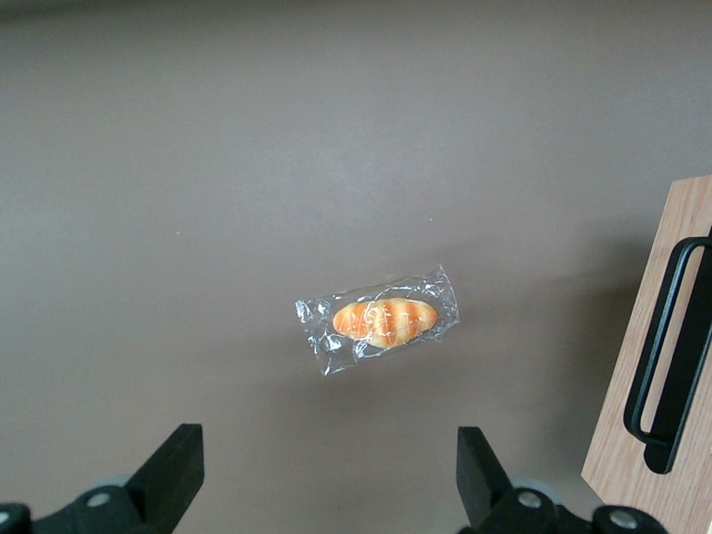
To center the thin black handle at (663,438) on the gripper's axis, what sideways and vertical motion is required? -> It's 248 mm right and 102 mm down.
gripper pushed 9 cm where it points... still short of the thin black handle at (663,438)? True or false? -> true
